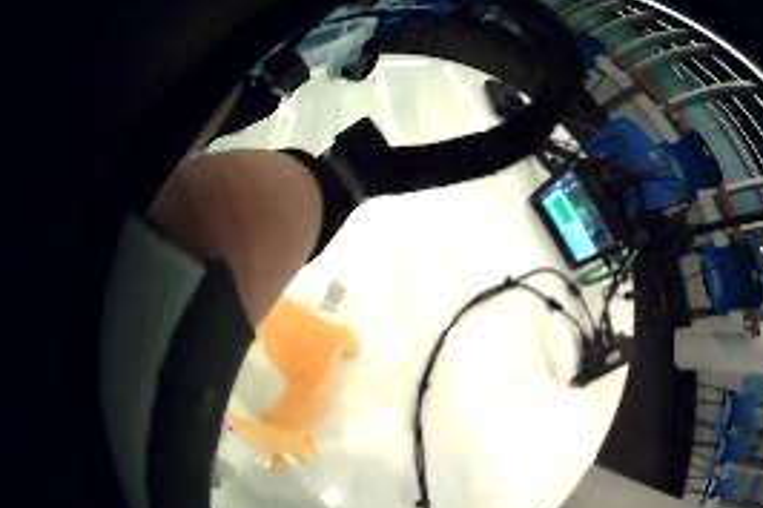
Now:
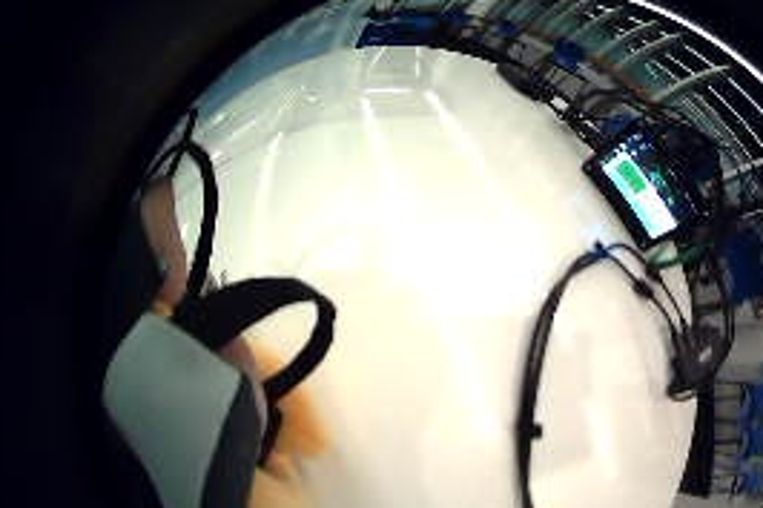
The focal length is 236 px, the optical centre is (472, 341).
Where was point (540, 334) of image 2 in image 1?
[448, 338]
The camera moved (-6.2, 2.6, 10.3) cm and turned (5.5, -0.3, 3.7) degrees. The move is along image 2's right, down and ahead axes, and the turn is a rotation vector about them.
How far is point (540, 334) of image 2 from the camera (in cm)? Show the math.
Same point in image 1: (448, 338)
Lens distortion: small
Without the rotation = (448, 338) rotated by (-5.5, 0.3, -3.7) degrees = (450, 362)
Shift in x = 450 − 540 = -90 px
Pixels from centre = 450 − 472 = -22 px
Depth = (focal length × move right − pixels from centre × move ahead) / shift = (236 × (-6.2) − (-22) × 10.3) / (-90) = (-1463.2 − (-226.6)) / (-90) = -1236.6 / (-90) = 13.7 cm
